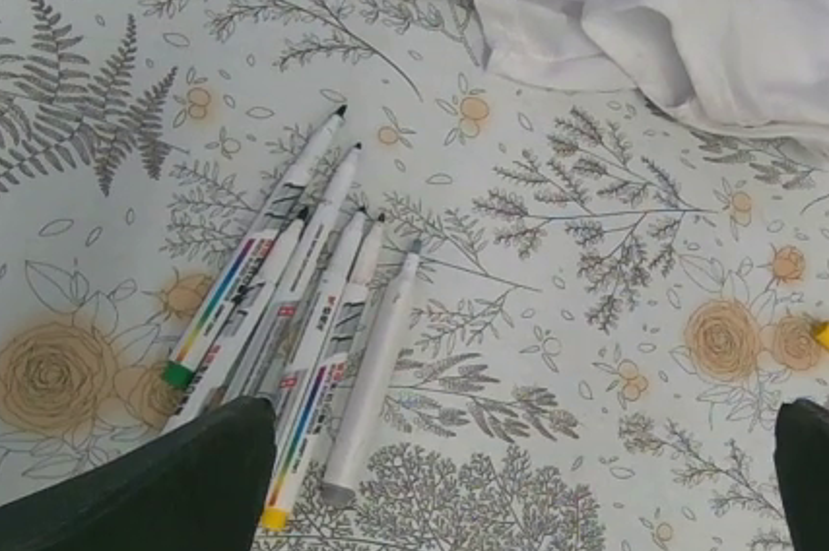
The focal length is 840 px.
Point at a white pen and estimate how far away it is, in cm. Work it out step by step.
Location: (342, 474)
Endpoints: (331, 506), (417, 250)
Size in the image = √((417 − 331)² + (506 − 250)²) = 270 px
Actual size ≈ 10.8 cm
Distance from the camera = focal length × actual size ÷ size in the image = 840 × 10.8 ÷ 270 = 33.6 cm
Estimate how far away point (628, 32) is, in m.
0.37
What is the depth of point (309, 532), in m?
0.32
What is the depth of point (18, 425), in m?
0.30
